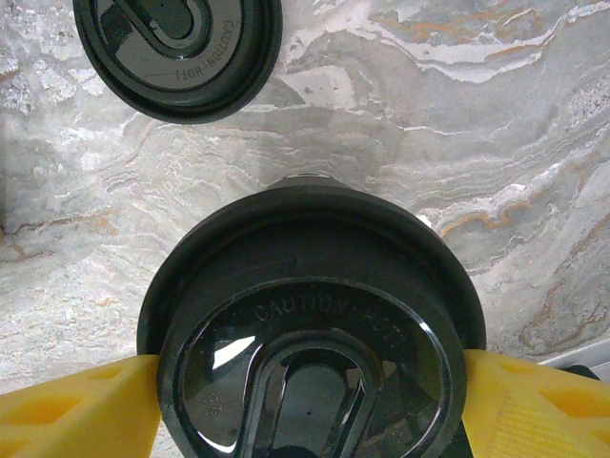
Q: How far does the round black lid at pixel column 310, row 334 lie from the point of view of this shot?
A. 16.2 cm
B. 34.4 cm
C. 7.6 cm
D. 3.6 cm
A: C.
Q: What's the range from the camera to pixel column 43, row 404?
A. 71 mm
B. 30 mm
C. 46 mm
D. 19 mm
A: A.
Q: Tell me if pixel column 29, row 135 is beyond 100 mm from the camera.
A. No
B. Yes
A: B.
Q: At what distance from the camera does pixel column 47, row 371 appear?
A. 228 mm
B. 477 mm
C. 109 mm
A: A.
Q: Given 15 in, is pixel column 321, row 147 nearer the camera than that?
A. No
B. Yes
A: B.
